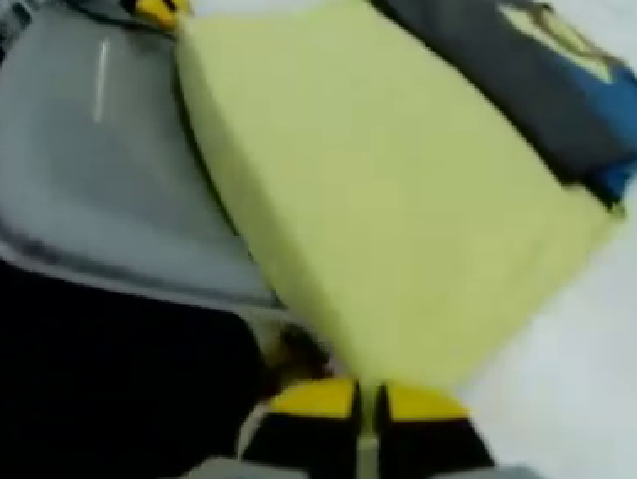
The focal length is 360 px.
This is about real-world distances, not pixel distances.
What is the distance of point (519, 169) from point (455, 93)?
0.241ft

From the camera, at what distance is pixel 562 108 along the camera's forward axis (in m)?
0.217

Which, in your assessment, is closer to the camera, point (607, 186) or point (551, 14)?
point (607, 186)

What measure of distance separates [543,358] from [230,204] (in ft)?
0.583

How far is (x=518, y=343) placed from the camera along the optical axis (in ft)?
0.511

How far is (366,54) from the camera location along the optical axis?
0.237 m

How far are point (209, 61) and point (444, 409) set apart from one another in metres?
0.253

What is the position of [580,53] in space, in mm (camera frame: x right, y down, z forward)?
(263, -188, 249)

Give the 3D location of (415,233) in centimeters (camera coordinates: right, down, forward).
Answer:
(4.3, -0.2, 15.4)

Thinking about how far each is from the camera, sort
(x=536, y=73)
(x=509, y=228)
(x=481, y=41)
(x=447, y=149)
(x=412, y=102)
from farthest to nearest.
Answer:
(x=481, y=41) > (x=536, y=73) > (x=412, y=102) > (x=447, y=149) > (x=509, y=228)

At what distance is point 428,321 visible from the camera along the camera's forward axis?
0.130 m

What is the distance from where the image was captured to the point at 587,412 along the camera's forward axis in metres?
0.130

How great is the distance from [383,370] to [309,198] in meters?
0.081

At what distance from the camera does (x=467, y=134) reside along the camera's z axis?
194 mm

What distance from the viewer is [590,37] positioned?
26.6 cm

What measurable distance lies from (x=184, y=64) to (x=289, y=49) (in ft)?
0.283

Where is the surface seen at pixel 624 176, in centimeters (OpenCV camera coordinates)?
(21.8, -4.2, 18.1)

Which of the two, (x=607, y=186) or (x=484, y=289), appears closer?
(x=484, y=289)

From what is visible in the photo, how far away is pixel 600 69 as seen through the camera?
0.235m

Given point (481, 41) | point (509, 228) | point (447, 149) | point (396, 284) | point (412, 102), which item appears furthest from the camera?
point (481, 41)

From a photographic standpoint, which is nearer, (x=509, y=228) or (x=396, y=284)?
(x=396, y=284)

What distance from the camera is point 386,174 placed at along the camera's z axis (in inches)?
6.80
